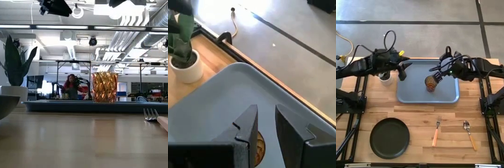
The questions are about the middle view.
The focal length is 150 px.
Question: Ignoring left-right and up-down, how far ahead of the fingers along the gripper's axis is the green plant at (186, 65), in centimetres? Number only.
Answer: 37.4

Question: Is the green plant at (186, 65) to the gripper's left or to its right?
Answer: left

